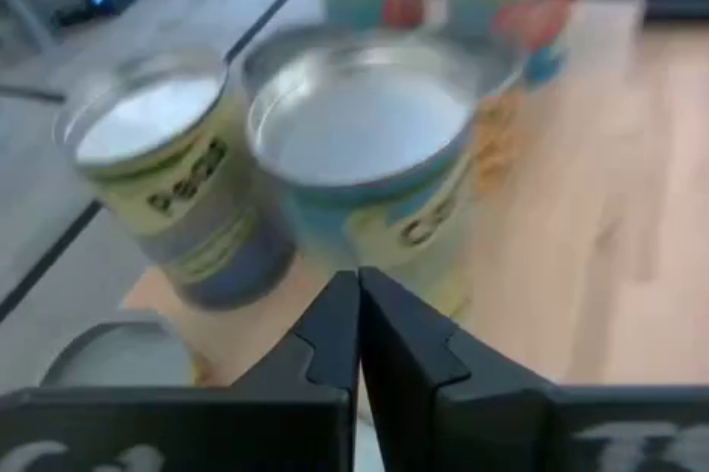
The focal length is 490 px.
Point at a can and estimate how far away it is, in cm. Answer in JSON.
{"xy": [149, 125], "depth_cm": 16.8}
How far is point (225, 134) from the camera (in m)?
0.174
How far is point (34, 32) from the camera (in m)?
2.812
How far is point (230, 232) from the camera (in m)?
0.194
